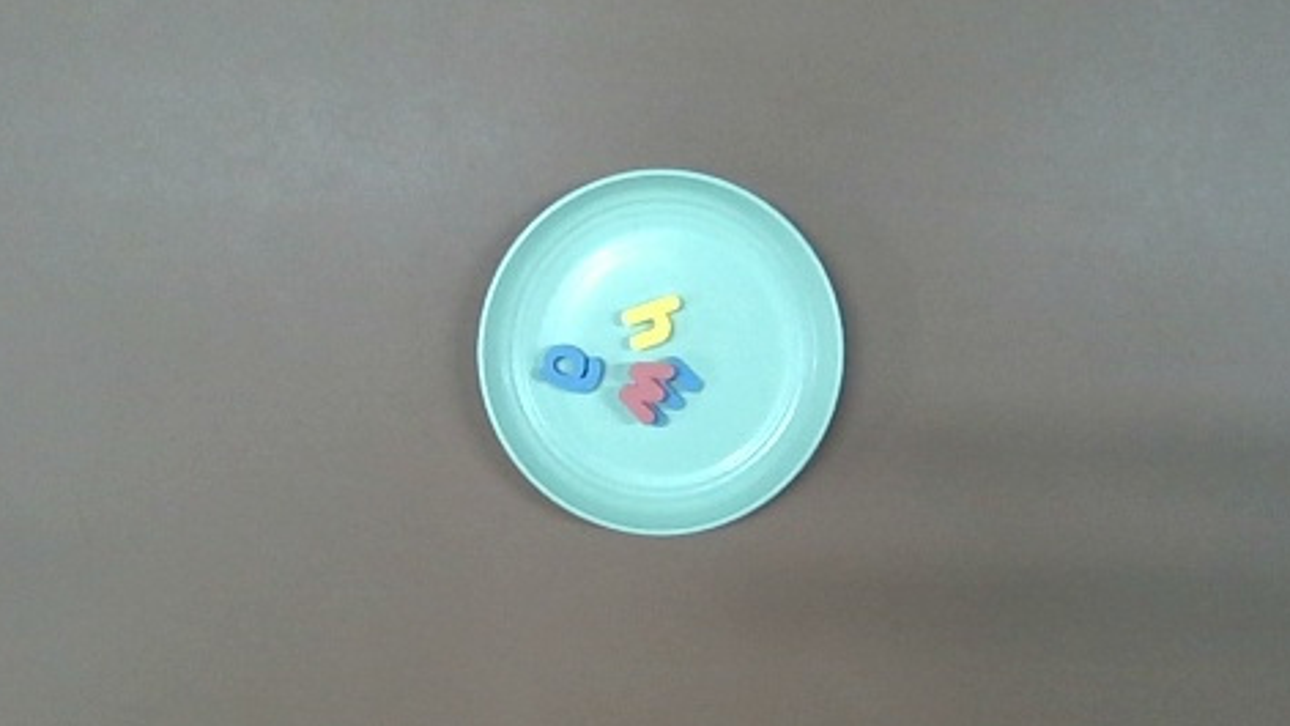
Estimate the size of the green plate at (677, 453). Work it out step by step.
Actual size ≈ 19.9 cm
Opposite edges: (477, 352), (842, 352)
Apparent size = 842 - 477 = 365 px
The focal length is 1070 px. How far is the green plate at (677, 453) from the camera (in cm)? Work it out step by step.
Distance from the camera = focal length * actual size / apparent size = 1070 * 19.9 / 365 = 58.3 cm
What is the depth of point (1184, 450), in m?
0.610
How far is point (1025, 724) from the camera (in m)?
0.643
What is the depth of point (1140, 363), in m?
0.601
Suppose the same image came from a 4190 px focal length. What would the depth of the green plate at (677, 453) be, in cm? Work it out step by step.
Distance from the camera = focal length * actual size / apparent size = 4190 * 19.9 / 365 = 228.4 cm
